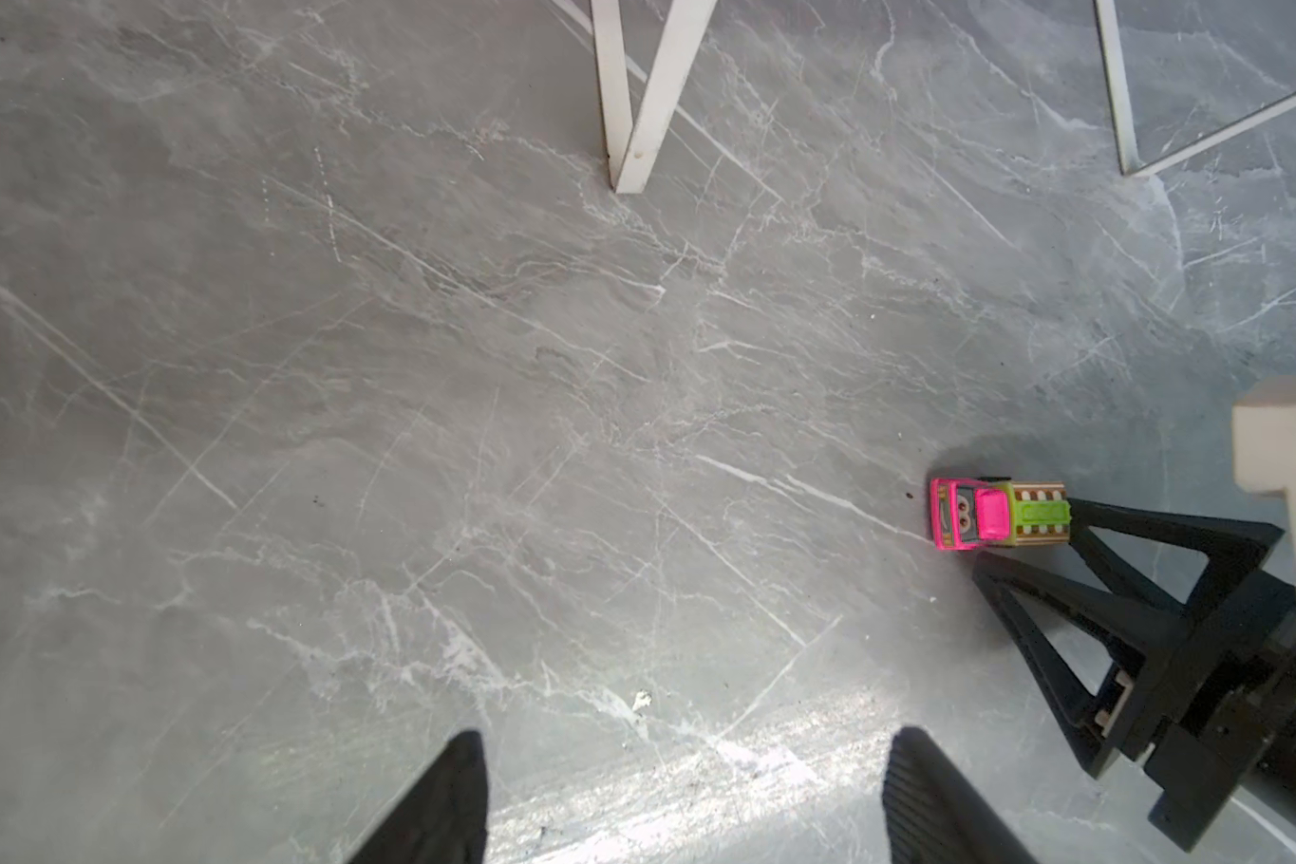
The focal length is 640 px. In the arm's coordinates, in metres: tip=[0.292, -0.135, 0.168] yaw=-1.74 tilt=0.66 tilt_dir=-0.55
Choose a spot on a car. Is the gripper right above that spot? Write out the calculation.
Car: pixel (984, 514)
Where the gripper would land: (573, 604)
Gap right in the image ≈ 0.166 m
Gap up in the image ≈ 0.030 m
Image right, in the arm's axes = (cos(yaw), sin(yaw)) = (cos(-1.74), sin(-1.74)) = (-0.168, -0.986)
Image up, in the arm's axes = (-sin(yaw), cos(yaw)) = (0.986, -0.168)
Move = gap right · image right + gap up · image up = 0.166 · (-0.168, -0.986) + 0.030 · (0.986, -0.168) = (0.002, -0.169) m
Target = tip + move = (0.292, -0.135) + (0.002, -0.169) = (0.294, -0.304) m
Length of the move = √(0.002² + (-0.169)²) = 0.169 m
Lined up (within 0.02 m)? 0.169 ≥ 0.02, so no
